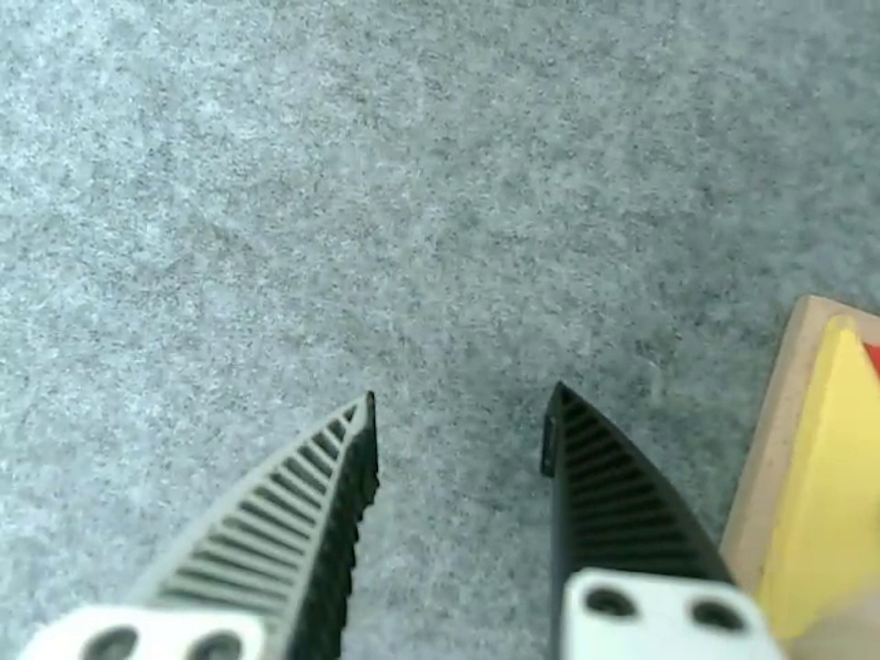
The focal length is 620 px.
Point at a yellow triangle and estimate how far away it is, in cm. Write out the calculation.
Position in the image: (822, 557)
Edge pixels: (809, 624), (872, 367)
Span in pixels = sqrt((872 - 809)**2 + (624 - 367)**2) = 265 px
True span ~ 7.9 cm
Distance from the camera = focal length * true span / span in pixels = 620 * 7.9 / 265 = 18.5 cm
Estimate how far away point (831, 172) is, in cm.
20.9
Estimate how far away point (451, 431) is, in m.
0.19
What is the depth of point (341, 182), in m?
0.20
